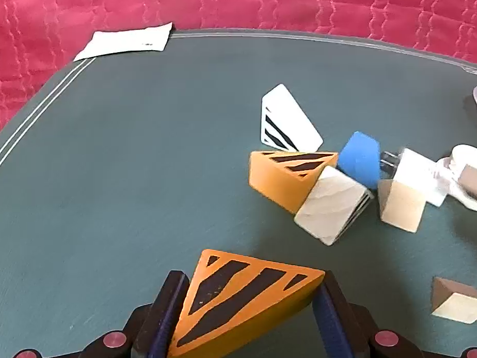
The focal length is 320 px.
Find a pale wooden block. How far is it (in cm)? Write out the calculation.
Location: (335, 201)
Edges: (312, 234), (351, 178)
Span in pixels = √((351 − 312)² + (234 − 178)²) = 68 px
Physical span ≈ 4.2 cm
Distance = focal length × physical span / span in pixels = 320 × 4.2 / 68 = 19.8 cm
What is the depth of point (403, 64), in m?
0.420
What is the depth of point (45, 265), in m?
0.165
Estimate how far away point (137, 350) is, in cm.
7.2
